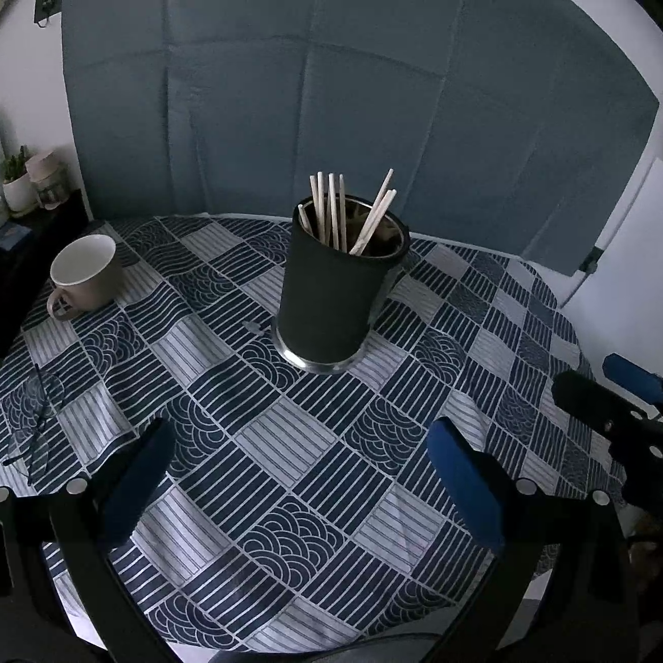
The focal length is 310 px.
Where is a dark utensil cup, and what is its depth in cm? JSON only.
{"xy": [333, 293], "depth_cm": 27.0}
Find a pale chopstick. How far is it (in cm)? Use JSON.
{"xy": [376, 215], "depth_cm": 29.0}
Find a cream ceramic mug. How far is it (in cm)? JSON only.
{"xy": [78, 265], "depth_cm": 34.3}
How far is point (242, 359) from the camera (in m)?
0.354
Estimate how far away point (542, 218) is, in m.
0.494
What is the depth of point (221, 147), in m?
0.417
